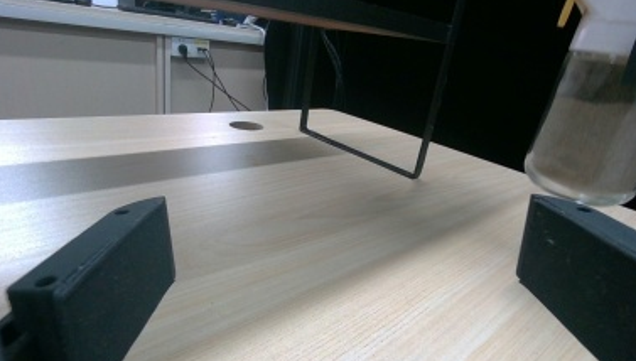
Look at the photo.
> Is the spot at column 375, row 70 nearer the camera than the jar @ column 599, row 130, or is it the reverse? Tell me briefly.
The jar @ column 599, row 130 is nearer.
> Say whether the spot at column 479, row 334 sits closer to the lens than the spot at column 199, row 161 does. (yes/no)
Yes
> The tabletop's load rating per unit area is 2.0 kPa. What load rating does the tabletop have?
The tabletop has a load rating of 2.0 kPa.
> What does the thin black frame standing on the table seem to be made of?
It seems to be made of metal.
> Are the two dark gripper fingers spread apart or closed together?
Spread apart
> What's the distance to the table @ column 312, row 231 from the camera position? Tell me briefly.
32.1 cm from the camera.
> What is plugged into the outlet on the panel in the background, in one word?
Cables
